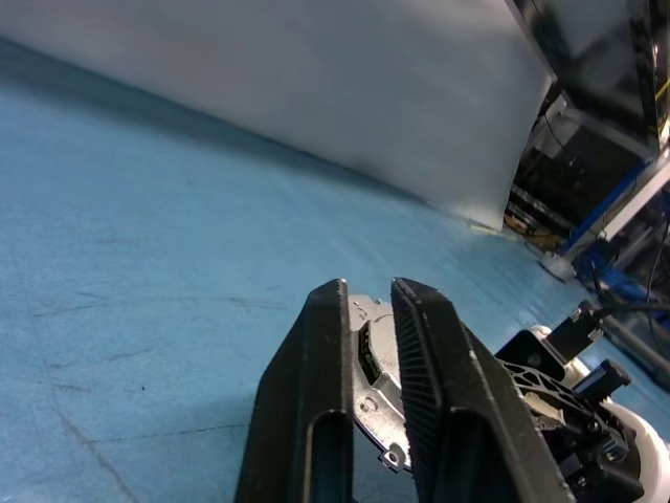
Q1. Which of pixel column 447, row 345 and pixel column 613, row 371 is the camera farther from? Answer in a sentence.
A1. Comparing pixel column 613, row 371 and pixel column 447, row 345, the more distant object is pixel column 613, row 371.

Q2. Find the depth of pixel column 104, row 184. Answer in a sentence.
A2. Pixel column 104, row 184 has a depth from the camera of 305 mm.

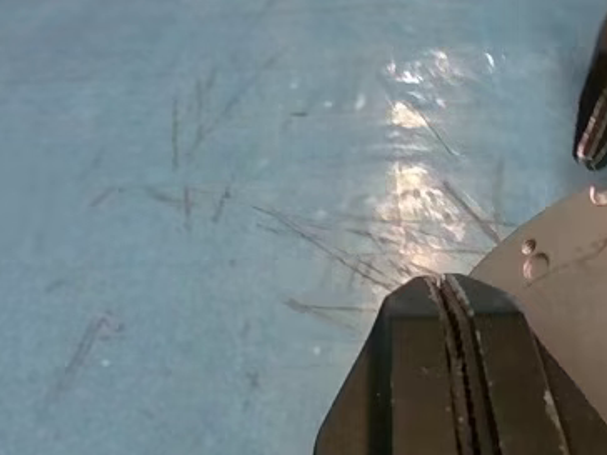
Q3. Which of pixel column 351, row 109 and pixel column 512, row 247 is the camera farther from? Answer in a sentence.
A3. Comparing pixel column 512, row 247 and pixel column 351, row 109, the more distant object is pixel column 351, row 109.

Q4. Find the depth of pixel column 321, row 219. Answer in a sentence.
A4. Pixel column 321, row 219 has a depth from the camera of 216 mm.

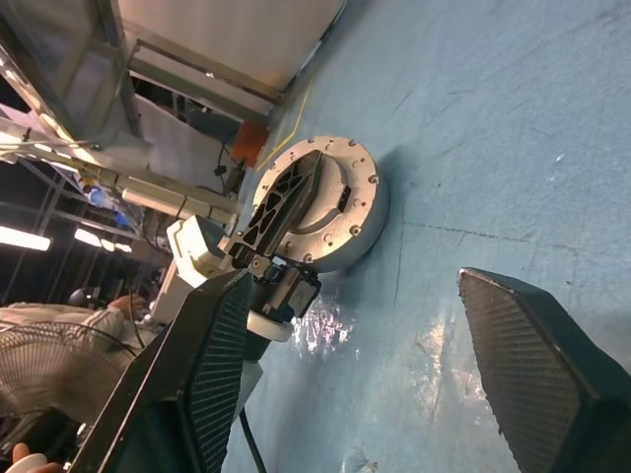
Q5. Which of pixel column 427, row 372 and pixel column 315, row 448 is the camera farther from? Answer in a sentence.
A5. Comparing pixel column 315, row 448 and pixel column 427, row 372, the more distant object is pixel column 315, row 448.

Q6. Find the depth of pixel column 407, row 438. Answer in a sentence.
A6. Pixel column 407, row 438 has a depth from the camera of 164 mm.

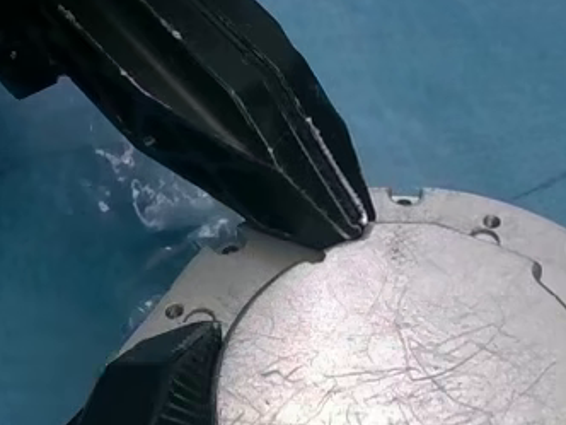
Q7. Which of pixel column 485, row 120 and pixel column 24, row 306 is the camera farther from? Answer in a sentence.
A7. Comparing pixel column 24, row 306 and pixel column 485, row 120, the more distant object is pixel column 485, row 120.

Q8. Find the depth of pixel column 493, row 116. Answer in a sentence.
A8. Pixel column 493, row 116 has a depth from the camera of 187 mm.

